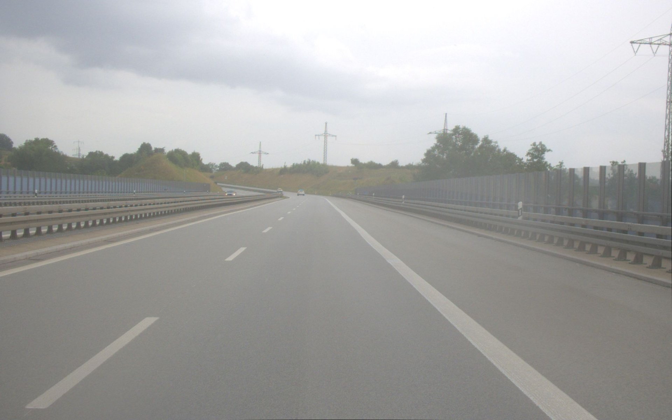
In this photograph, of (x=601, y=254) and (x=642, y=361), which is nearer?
(x=642, y=361)

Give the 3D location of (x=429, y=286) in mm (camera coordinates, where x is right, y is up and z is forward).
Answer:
(1527, -1280, 19215)

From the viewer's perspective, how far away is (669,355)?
11.4 metres

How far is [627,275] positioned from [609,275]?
12.3 inches

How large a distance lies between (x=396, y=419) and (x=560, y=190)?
3341cm

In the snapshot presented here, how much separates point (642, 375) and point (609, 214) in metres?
23.1

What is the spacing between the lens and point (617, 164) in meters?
32.6

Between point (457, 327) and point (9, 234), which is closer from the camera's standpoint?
point (457, 327)

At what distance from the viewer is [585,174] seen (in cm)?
3661

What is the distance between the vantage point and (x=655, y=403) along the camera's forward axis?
8.70m

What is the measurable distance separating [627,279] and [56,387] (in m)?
13.9

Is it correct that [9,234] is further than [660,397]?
Yes

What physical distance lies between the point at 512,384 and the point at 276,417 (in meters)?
2.32

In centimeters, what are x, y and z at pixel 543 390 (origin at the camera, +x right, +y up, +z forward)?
(163, -143, 933)

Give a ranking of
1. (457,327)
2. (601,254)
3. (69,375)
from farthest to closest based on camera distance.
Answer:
(601,254)
(457,327)
(69,375)

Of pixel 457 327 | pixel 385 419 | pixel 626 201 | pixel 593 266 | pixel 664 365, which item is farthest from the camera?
pixel 626 201

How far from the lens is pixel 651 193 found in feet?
93.7

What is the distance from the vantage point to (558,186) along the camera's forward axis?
133ft

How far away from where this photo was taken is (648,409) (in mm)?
8546

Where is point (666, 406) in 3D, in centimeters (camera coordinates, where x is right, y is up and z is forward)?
(240, -144, 866)

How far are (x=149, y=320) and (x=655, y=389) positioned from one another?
6488 mm

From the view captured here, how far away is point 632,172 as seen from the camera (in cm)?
3062

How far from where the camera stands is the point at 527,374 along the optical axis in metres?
10.1
